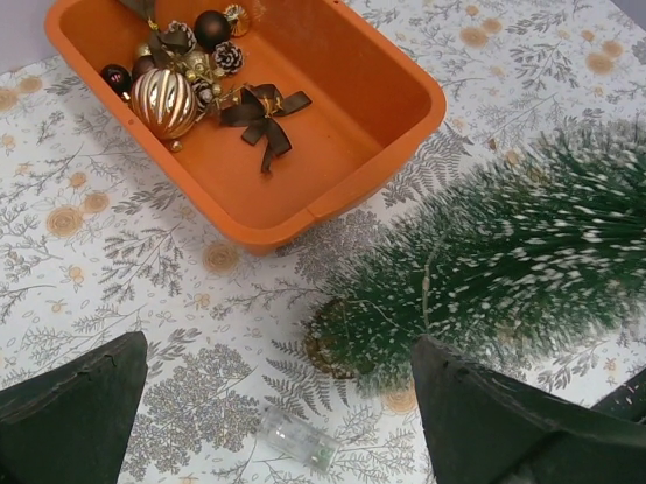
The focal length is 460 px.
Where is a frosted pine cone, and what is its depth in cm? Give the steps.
Location: (229, 57)
Edge pixels: (217, 46), (239, 68)
Size in the image = sqrt((239 - 217)^2 + (68 - 46)^2) = 31 px
Actual size: about 3.7 cm
Depth = focal length * actual size / size in the image = 460 * 3.7 / 31 = 54.9 cm
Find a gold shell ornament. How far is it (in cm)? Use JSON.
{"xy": [164, 102], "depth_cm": 48.8}
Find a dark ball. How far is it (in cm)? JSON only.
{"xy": [211, 26], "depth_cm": 56.8}
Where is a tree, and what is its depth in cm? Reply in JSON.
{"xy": [525, 247], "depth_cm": 19.9}
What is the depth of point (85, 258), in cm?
49.6
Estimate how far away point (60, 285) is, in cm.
48.3
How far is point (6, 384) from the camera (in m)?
0.444
